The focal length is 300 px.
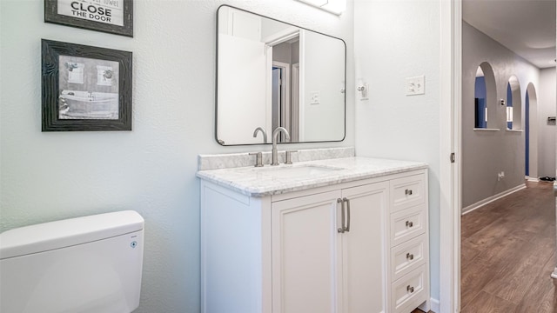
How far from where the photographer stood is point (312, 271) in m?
1.21

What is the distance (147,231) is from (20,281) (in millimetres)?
492

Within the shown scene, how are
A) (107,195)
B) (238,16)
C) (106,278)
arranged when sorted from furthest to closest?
1. (238,16)
2. (107,195)
3. (106,278)

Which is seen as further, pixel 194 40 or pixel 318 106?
pixel 318 106

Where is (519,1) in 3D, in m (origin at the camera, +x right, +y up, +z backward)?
(2.56, 1.65, -3.20)

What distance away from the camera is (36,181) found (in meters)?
1.13

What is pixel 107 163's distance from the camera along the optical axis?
1.27 metres

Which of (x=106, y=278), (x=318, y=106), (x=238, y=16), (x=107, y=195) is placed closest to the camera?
(x=106, y=278)

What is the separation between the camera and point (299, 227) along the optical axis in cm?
117

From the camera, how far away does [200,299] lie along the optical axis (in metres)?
1.52

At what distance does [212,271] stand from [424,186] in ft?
4.14

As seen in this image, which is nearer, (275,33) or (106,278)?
(106,278)

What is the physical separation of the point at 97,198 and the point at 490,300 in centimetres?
226

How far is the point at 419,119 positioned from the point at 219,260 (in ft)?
4.57

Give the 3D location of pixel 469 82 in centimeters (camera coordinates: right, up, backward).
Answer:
(237, 92, -374)

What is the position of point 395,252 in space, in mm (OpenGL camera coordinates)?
(612, -503, -1576)

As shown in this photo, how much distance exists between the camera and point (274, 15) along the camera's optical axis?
5.83 ft

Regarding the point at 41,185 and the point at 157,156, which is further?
the point at 157,156

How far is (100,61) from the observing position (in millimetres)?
1227

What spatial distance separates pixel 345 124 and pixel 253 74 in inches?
32.5

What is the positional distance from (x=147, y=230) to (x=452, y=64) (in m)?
1.81

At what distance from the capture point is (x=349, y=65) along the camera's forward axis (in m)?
2.19

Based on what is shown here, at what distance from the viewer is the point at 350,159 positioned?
2.05m
